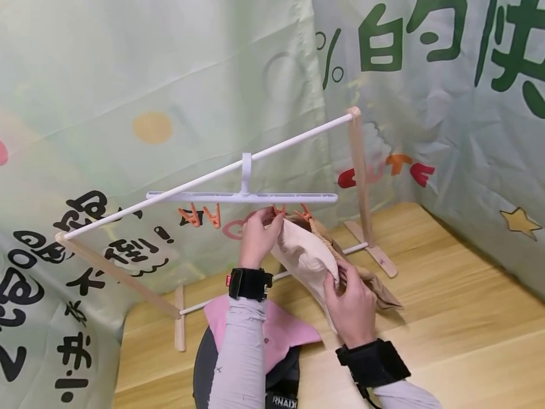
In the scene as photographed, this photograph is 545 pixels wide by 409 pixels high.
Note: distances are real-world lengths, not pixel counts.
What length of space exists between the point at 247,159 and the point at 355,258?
46.6 cm

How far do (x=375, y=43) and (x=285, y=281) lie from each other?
2.073 ft

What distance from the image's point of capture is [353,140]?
513 millimetres

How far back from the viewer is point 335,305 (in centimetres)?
44.7

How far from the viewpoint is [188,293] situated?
0.841 meters

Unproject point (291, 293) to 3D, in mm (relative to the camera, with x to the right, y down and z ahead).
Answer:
(48, 264, 728)

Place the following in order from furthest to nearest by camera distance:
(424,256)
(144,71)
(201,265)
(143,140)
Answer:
(201,265) → (424,256) → (143,140) → (144,71)

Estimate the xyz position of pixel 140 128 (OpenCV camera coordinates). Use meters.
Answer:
(-0.229, -0.147, 0.434)

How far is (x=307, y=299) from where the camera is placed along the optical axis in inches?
27.98

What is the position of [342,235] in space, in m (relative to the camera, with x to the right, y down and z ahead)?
(0.212, 0.105, 0.864)

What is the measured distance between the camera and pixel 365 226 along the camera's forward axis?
0.702 metres

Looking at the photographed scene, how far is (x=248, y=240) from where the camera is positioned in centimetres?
47.7

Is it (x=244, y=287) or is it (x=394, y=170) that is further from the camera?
(x=394, y=170)

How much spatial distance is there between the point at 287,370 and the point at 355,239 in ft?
1.408

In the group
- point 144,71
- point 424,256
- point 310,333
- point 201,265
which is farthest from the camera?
point 201,265

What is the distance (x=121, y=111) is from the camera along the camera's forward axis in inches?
15.98

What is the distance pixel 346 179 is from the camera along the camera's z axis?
0.741 meters

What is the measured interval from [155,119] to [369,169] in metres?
0.539

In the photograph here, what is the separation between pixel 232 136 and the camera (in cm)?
50.7

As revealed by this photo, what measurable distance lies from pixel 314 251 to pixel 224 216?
27.7 centimetres

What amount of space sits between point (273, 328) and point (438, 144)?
0.581 m

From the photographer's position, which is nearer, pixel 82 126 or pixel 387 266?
pixel 82 126

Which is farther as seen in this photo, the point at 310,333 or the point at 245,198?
the point at 310,333
